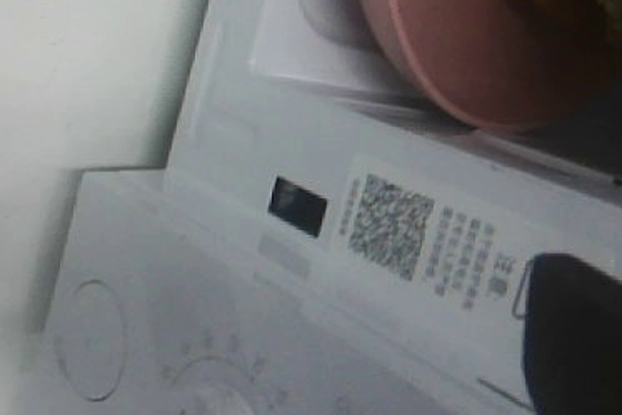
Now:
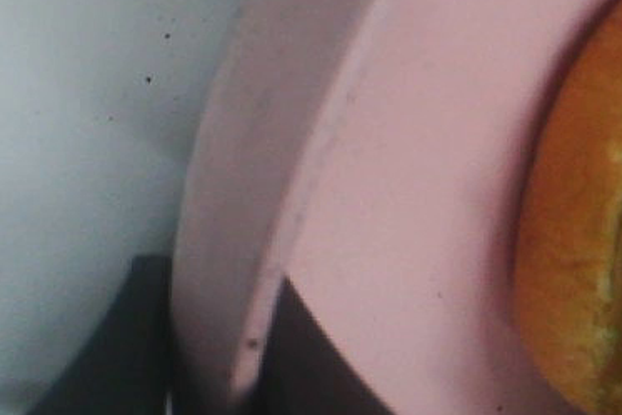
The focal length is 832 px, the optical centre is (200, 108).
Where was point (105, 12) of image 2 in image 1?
out of view
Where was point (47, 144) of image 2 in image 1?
out of view
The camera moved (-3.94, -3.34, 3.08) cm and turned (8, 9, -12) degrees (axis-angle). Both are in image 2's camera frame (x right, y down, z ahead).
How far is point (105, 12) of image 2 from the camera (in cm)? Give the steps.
Same point in image 1: out of view, so can't triangulate
Estimated depth ≈ 22.7 cm
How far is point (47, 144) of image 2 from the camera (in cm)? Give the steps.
Same point in image 1: out of view, so can't triangulate
Estimated depth ≈ 22.9 cm
